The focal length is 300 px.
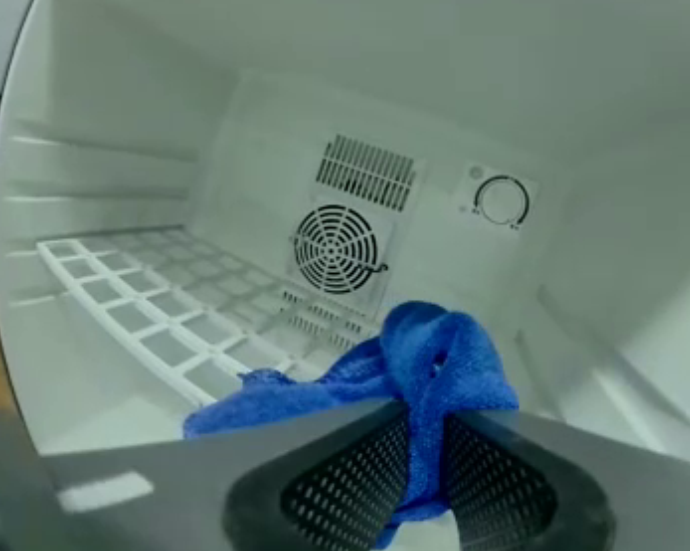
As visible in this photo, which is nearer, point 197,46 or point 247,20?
point 247,20

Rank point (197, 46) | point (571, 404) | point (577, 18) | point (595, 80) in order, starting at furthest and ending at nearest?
point (197, 46)
point (571, 404)
point (595, 80)
point (577, 18)

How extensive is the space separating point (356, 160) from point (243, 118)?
0.14 m

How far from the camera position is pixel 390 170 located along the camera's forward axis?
0.818 ft

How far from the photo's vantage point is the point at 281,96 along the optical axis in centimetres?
27.5

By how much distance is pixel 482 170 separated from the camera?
0.22 meters

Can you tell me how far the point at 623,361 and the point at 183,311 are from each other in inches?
9.27

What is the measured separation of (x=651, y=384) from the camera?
0.06m

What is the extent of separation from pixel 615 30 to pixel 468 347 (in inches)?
4.52

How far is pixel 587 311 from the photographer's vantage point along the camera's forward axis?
0.384 ft

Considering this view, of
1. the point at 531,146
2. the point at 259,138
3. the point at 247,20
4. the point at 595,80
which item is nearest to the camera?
the point at 595,80

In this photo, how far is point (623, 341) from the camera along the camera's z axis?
82 mm

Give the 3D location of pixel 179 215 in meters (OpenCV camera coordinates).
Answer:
(-0.179, -0.060, 0.316)

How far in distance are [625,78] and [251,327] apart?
237 mm

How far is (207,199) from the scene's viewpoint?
0.32m

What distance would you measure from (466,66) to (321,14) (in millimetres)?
79

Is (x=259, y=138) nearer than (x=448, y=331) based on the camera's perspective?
No

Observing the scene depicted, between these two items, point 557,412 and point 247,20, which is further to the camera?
point 247,20

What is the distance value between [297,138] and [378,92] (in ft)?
0.31

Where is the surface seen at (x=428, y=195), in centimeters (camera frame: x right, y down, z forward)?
(6.9, -6.8, 24.0)

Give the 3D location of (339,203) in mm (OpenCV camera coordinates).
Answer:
(-7, -63, 267)

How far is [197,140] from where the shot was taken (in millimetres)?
291

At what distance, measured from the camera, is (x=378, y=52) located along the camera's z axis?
0.483 feet
